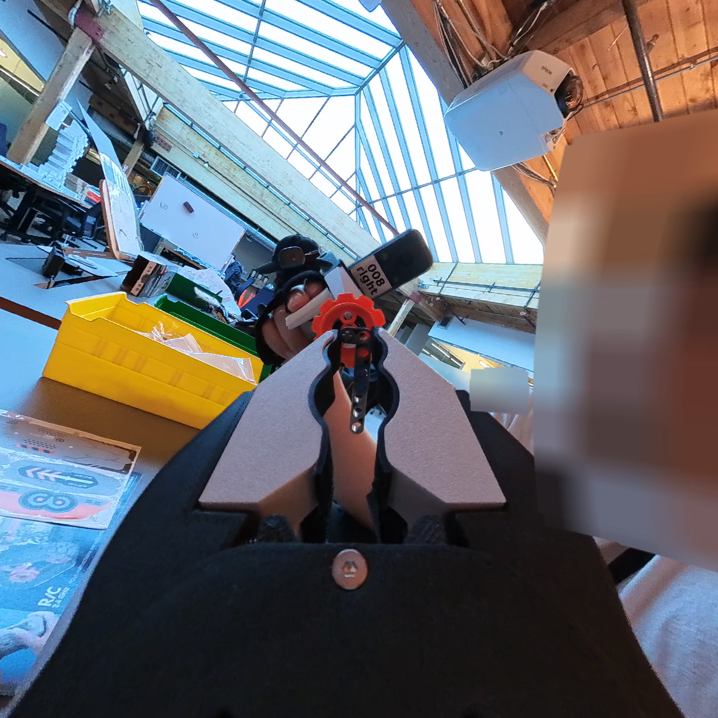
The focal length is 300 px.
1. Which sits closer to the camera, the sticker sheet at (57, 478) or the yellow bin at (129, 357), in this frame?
sticker sheet
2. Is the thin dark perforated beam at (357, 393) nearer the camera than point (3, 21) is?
Yes
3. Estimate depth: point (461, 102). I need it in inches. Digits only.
75.8
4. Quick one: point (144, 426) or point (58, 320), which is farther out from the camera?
point (58, 320)
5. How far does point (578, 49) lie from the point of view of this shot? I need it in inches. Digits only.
81.0
